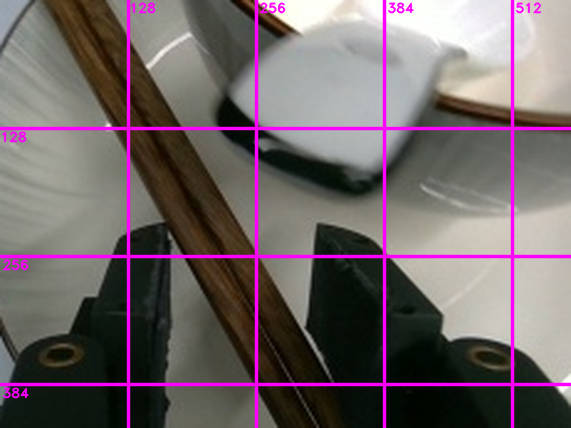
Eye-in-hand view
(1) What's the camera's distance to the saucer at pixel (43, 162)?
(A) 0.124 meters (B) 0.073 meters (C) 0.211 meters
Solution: (A)
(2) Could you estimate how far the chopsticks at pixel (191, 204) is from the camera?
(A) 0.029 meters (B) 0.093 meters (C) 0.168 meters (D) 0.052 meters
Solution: (B)
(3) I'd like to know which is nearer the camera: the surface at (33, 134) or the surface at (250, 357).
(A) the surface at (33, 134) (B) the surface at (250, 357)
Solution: (B)
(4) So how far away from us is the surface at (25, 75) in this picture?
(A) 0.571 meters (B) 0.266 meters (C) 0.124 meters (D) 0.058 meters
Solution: (C)
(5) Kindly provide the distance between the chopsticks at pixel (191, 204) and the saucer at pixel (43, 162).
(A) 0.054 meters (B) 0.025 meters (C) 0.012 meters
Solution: (A)
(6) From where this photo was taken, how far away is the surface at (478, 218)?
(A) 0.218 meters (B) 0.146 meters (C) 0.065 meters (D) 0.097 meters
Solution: (B)
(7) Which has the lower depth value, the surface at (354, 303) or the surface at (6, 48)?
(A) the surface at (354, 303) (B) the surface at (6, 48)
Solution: (A)
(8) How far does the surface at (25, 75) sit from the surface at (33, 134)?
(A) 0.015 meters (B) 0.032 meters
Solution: (A)
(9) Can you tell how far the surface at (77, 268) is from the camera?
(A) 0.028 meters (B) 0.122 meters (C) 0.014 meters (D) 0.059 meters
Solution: (B)
